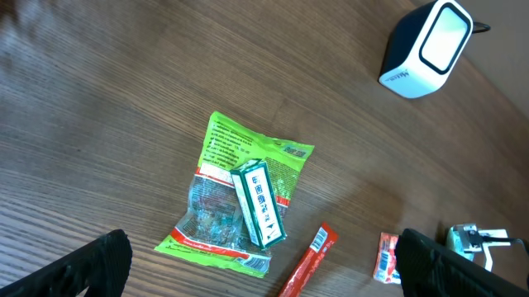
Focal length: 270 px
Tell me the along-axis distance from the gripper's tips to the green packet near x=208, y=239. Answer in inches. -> 5.5 in.
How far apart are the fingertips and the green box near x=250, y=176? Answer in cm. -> 18.9 cm.
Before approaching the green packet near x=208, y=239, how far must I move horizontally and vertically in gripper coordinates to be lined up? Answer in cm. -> Left 5.9 cm, down 13.7 cm.
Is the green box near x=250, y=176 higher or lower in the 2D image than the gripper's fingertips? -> Higher.
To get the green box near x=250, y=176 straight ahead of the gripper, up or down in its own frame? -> Down.
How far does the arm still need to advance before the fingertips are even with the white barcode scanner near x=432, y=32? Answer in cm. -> 33.6 cm.
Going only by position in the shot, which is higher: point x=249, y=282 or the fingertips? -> The fingertips.
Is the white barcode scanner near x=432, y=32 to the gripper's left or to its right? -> Right.
